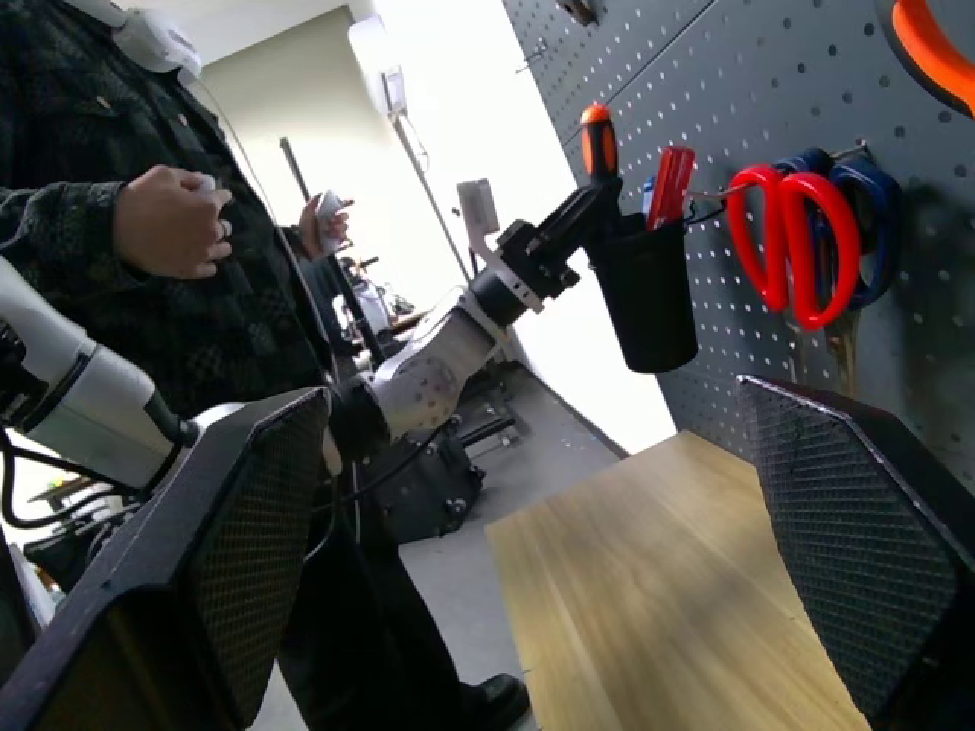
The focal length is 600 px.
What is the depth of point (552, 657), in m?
0.505
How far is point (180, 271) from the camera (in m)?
0.588
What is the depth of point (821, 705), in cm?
34.9
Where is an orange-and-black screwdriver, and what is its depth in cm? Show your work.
Position in the image: (600, 159)
Opposite edges: (596, 104), (602, 183)
Apparent size = sqrt((602 - 596)**2 + (183 - 104)**2) = 79 px
Physical size ~ 5.0 cm
Depth = focal length * physical size / apparent size = 600 * 5.0 / 79 = 38.0 cm
